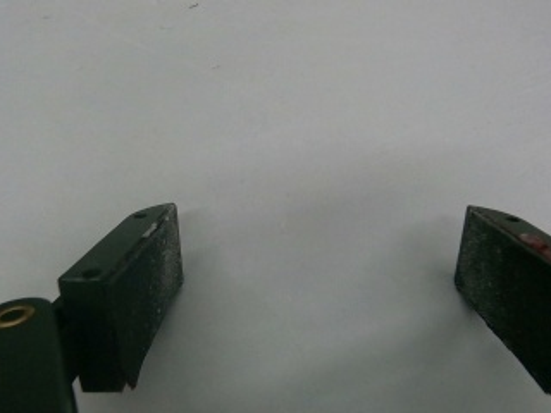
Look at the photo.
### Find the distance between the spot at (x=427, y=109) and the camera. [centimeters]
14 cm

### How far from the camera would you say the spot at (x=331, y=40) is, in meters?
0.15 m

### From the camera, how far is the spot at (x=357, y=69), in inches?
6 in

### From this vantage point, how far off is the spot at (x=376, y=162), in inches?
5 in

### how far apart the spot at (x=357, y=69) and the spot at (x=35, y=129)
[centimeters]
12 cm

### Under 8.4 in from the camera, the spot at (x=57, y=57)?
yes

